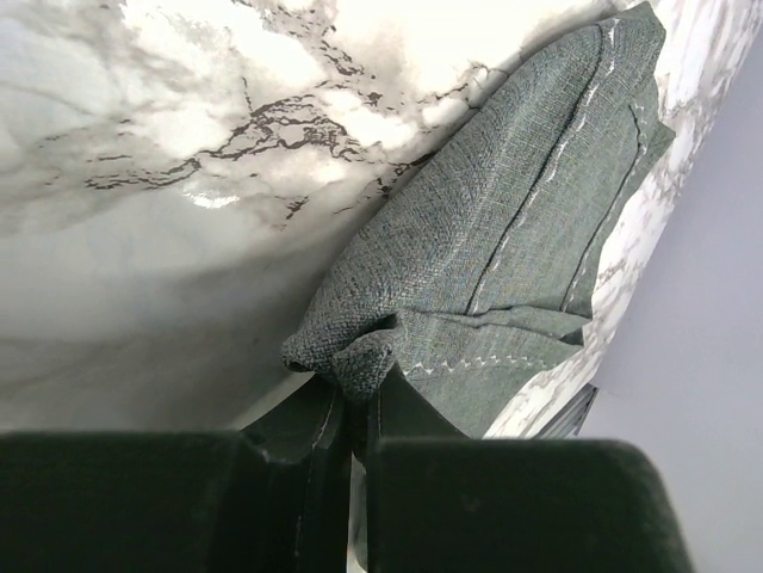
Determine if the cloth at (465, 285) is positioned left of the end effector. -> no
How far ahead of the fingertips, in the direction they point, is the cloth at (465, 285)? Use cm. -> 5
